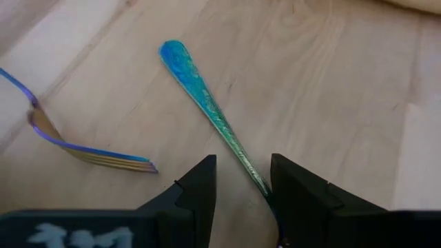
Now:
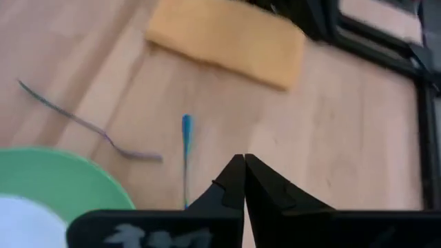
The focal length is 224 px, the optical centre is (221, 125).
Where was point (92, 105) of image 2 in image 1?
[40, 43]
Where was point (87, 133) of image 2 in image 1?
[9, 97]
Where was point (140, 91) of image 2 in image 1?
[139, 22]
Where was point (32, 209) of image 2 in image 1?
out of view
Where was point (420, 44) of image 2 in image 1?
out of view
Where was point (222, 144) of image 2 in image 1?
[322, 147]
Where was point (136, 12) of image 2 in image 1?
out of view
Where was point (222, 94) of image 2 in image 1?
[318, 36]
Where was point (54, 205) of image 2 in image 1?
out of view
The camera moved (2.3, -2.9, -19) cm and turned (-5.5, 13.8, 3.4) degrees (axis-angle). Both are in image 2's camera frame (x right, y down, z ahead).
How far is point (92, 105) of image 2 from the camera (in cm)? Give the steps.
Same point in image 1: (40, 43)
Lens distortion: small
Corrected for the turn = (40, 43) rotated by (5.5, -13.8, -3.4) degrees = (-95, 5)
Parallax in x = -95 - 92 = -187 px
Pixels from centre = -95 - 221 = -316 px
Depth = (focal length × move right - pixels from centre × move ahead) / parallax = (224 × 2.3 - (-316) × (-19)) / (-187) = (515.2 - 6004) / (-187) = -5488.8 / (-187) = 29.4 cm
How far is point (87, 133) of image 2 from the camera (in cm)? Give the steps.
Same point in image 1: (9, 97)
Lens distortion: small
Corrected for the turn = (9, 97) rotated by (5.5, -13.8, -3.4) degrees = (-136, 80)
Parallax in x = -136 - 87 = -223 px
Pixels from centre = -136 - 221 = -357 px
Depth = (focal length × move right - pixels from centre × move ahead) / parallax = (224 × 2.3 - (-357) × (-19)) / (-223) = (515.2 - 6783) / (-223) = -6267.8 / (-223) = 28.1 cm
